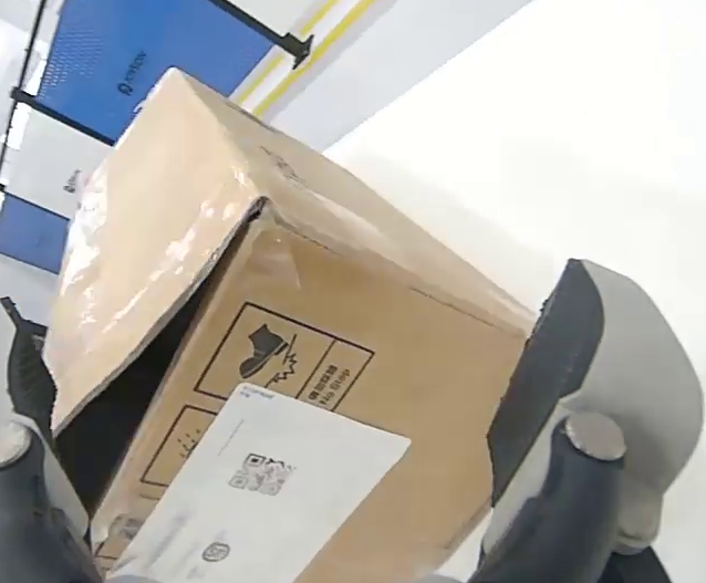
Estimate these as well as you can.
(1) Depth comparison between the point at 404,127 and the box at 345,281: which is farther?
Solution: The point at 404,127.
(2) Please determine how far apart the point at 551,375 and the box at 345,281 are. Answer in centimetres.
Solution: 8.0 cm.
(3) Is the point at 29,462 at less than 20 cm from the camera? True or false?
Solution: True.
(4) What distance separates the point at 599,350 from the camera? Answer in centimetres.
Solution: 8.5 cm.
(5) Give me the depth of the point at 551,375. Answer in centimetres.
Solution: 9.3 cm.
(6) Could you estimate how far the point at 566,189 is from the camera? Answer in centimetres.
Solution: 26.7 cm.
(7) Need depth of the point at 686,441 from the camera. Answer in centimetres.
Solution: 8.5 cm.
